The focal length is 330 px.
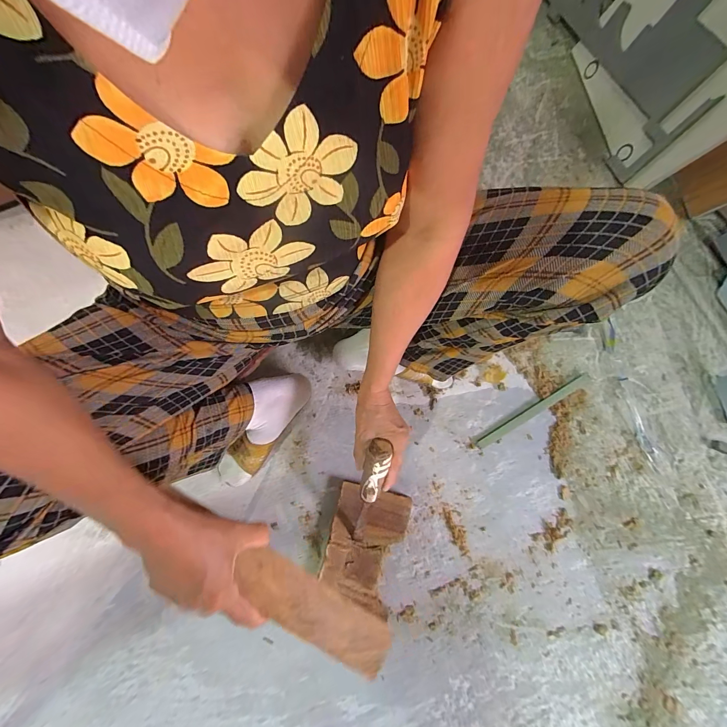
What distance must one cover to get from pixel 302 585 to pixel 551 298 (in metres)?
0.400

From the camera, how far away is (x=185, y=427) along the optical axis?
40.7 cm

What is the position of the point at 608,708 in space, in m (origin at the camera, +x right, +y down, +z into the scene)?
(0.377, 0.532, 0.510)

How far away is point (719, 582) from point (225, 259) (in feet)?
2.863

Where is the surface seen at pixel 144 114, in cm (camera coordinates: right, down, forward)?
(-11.0, -12.5, 16.5)

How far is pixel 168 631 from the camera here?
530 mm

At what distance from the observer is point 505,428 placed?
0.621m

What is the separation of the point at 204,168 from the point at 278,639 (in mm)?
659

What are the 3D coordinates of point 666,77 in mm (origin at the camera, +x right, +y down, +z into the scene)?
(573, -541, 625)

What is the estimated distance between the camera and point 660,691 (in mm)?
513

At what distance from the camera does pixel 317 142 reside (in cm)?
19.4

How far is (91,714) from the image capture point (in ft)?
1.642

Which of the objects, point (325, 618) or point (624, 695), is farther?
point (624, 695)

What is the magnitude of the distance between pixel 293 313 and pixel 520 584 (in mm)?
584

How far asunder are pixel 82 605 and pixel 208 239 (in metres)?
0.669

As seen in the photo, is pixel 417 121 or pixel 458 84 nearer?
pixel 458 84

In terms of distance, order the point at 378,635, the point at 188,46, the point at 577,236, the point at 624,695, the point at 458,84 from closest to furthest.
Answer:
the point at 188,46 < the point at 458,84 < the point at 577,236 < the point at 378,635 < the point at 624,695

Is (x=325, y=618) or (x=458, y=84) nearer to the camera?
(x=458, y=84)

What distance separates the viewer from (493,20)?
0.552ft

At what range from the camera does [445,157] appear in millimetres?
237

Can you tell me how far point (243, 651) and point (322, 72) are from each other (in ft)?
2.383

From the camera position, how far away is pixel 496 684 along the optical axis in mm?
521

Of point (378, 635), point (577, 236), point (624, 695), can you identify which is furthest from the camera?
point (624, 695)
